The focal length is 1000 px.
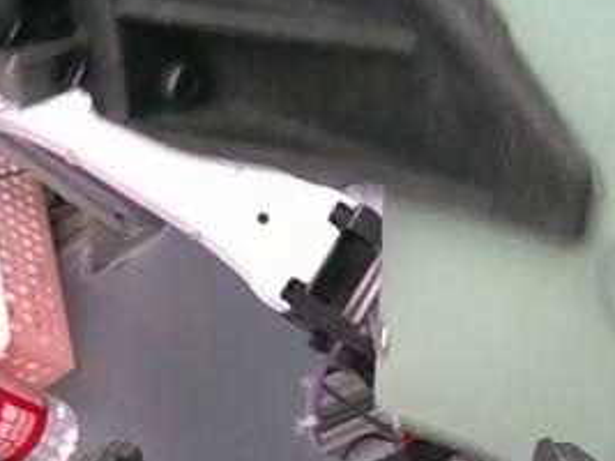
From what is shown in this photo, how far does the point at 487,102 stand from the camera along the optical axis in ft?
0.470

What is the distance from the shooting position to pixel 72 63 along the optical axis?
17.3cm

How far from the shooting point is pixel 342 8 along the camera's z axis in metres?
0.153

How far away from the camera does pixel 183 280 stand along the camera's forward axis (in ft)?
2.701

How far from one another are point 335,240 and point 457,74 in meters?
0.370

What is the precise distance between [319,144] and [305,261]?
1.134 feet

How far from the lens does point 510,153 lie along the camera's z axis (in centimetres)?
14.4

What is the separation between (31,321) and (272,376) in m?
0.242

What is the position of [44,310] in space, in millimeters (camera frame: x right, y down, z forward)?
(-220, 69, 860)

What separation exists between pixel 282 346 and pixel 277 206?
22.5 centimetres

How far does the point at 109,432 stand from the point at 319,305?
0.346 meters

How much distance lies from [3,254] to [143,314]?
0.129 m

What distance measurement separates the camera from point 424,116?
15.2cm

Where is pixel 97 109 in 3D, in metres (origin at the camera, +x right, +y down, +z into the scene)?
(-0.035, -0.020, 0.176)

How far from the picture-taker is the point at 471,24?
141mm

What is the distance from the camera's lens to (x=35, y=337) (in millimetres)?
834

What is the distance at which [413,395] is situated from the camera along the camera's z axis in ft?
0.607

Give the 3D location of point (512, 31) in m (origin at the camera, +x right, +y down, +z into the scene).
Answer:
(0.029, -0.028, 0.143)
